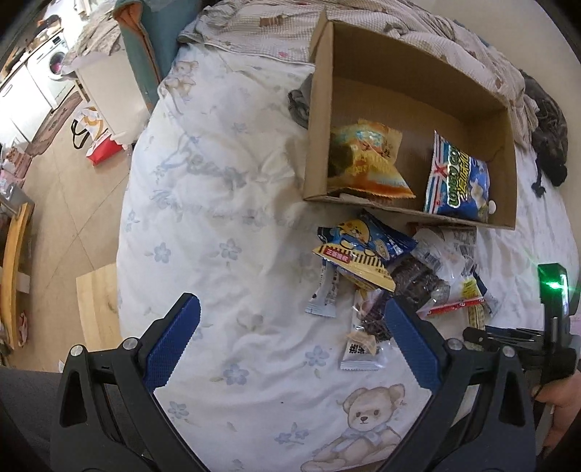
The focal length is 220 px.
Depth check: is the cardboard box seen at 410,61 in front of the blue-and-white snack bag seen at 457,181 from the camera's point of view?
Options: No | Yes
Yes
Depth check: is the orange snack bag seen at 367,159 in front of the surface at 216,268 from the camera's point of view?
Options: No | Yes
Yes
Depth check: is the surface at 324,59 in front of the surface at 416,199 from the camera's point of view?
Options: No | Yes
Yes
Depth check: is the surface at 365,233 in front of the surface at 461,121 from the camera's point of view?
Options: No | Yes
Yes
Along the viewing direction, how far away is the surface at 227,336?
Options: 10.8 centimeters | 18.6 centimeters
18.6 centimeters
